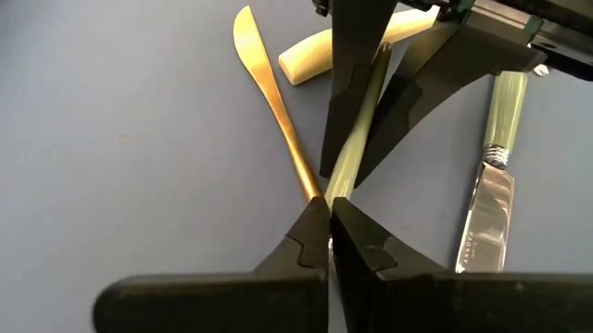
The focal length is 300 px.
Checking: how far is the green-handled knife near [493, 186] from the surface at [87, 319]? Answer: about 19.0 centimetres
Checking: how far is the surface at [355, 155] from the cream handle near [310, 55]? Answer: about 7.0 centimetres
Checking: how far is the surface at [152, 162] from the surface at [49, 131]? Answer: about 5.4 centimetres
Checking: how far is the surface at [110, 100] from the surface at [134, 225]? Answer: about 6.9 centimetres
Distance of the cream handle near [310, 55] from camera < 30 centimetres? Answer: yes
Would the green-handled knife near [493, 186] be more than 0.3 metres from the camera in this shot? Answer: no
